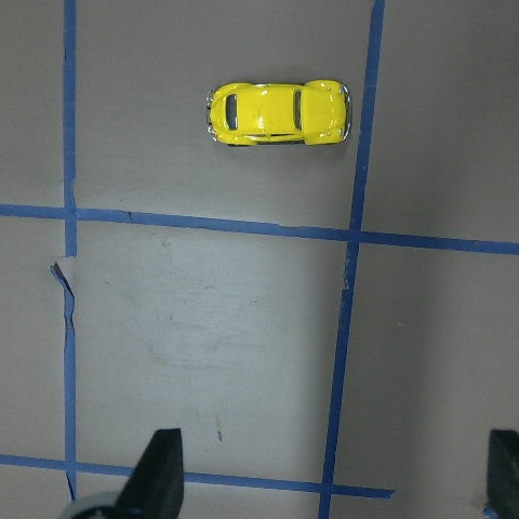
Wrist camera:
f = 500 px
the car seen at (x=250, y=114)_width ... 4.5 cm
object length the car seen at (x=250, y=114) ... 11.2 cm
